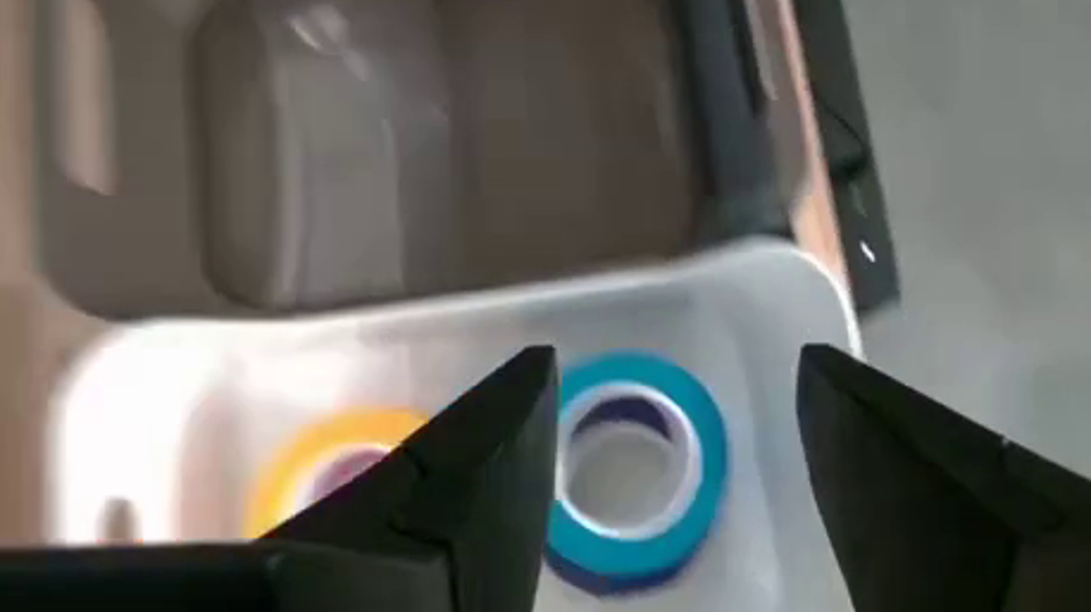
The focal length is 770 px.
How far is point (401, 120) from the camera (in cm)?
27.6
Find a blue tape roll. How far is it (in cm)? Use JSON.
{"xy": [613, 563], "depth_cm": 21.0}
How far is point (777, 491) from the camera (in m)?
0.259
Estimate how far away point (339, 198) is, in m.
0.268
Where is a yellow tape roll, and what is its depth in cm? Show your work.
Location: (353, 432)
Opposite edges: (248, 505), (393, 409)
Apparent size = sqrt((393 - 248)^2 + (505 - 409)^2) = 174 px
True size ≈ 4.4 cm
Distance from the camera = focal length * true size / apparent size = 770 * 4.4 / 174 = 19.5 cm
